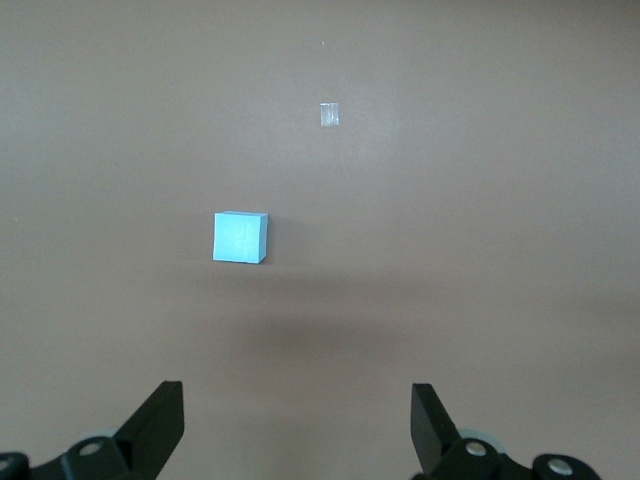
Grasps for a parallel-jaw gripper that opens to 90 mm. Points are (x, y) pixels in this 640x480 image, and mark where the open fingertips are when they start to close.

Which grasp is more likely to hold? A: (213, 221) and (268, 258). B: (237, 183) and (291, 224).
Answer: A

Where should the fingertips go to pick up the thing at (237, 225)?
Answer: [[213, 233], [272, 237]]

